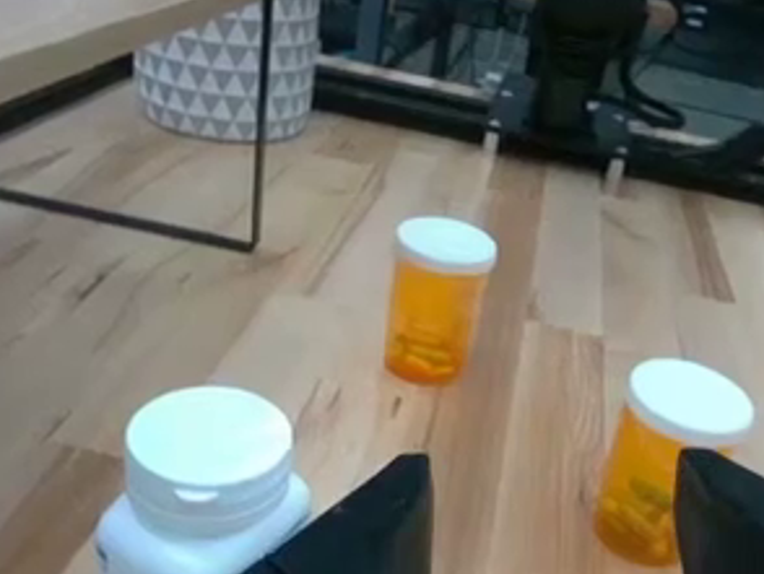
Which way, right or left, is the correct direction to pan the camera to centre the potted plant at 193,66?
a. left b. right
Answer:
a. left
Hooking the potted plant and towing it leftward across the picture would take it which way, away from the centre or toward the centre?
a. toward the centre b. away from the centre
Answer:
b. away from the centre
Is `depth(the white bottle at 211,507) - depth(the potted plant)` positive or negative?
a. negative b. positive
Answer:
a. negative
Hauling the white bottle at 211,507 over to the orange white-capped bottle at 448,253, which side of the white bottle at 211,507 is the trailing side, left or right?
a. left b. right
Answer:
a. left
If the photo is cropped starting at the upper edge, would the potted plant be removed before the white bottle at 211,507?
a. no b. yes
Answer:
b. yes
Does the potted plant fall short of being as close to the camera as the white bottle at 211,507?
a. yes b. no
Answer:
a. yes
